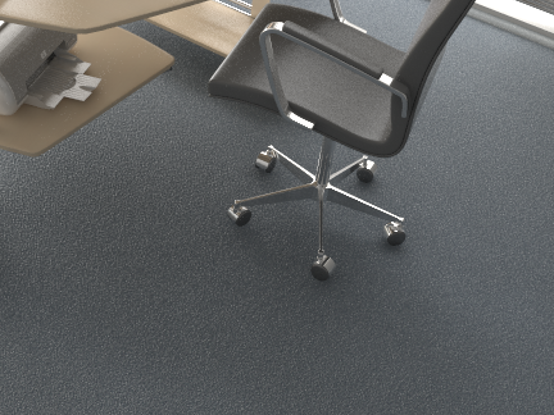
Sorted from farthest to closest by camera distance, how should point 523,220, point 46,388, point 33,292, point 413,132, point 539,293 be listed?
point 413,132 → point 523,220 → point 539,293 → point 33,292 → point 46,388

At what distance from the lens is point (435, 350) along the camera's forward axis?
312 centimetres

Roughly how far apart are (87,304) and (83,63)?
0.78 meters

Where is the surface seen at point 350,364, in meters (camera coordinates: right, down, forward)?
(0.19, 0.41, 3.04)

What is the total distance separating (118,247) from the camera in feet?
10.7

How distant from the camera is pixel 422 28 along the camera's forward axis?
281cm

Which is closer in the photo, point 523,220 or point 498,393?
point 498,393

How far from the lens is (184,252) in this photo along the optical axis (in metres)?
3.28

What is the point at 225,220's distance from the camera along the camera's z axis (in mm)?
3412

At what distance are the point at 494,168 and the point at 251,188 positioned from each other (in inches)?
32.8

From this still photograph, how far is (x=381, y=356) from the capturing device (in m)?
3.08

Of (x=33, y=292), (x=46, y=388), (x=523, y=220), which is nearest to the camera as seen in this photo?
(x=46, y=388)

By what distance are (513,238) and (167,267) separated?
1.07 metres

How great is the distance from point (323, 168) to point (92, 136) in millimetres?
795

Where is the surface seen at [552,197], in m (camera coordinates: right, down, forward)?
(0.88, -0.03, 3.70)

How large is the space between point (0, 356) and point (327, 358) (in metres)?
0.84

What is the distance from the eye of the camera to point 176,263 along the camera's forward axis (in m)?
3.25

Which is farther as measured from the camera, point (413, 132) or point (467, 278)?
point (413, 132)

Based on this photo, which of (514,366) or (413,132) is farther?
(413,132)

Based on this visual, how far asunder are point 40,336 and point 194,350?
0.40 m

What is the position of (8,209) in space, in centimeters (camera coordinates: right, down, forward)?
(-79, 1, 333)

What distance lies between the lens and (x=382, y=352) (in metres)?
3.09

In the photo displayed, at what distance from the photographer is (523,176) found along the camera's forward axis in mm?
3770
